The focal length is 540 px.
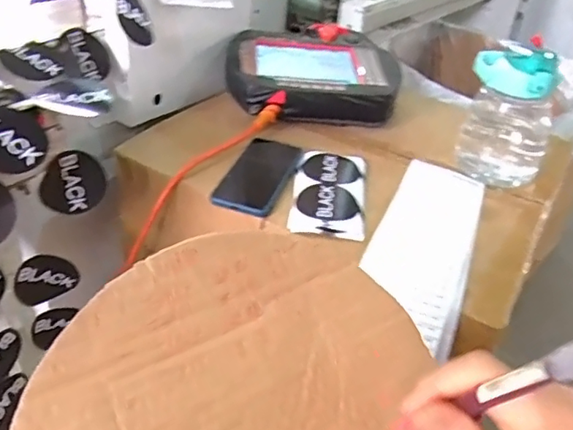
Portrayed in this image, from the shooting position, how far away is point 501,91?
728mm

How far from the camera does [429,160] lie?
806mm

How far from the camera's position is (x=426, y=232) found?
0.651 metres

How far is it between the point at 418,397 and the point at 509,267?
0.426 meters

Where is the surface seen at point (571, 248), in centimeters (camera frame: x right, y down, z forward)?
(74.9, 8.7, 142.6)

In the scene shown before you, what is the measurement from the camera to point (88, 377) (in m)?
0.254

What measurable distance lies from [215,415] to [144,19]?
584 mm

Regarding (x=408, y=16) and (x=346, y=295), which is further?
(x=408, y=16)

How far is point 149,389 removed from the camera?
0.867 ft

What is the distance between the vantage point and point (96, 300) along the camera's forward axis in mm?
261

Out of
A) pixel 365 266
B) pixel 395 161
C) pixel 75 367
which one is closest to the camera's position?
pixel 75 367

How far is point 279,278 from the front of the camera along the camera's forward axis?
1.019 ft

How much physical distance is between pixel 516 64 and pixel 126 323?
618mm

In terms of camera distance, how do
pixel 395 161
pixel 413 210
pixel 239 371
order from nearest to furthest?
pixel 239 371
pixel 413 210
pixel 395 161

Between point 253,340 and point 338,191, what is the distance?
0.424 m

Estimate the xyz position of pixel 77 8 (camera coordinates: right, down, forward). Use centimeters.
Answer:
(-30.9, -30.4, 80.1)

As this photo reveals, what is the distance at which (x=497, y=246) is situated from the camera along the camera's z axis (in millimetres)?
647

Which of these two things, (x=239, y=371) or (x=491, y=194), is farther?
(x=491, y=194)

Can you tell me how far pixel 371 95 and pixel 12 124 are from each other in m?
0.501

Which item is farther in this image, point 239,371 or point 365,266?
point 365,266

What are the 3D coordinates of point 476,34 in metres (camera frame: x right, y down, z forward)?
(0.529, -0.504, 1.514)

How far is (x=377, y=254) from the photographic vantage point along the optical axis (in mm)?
621

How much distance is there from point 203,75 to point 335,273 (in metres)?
0.659
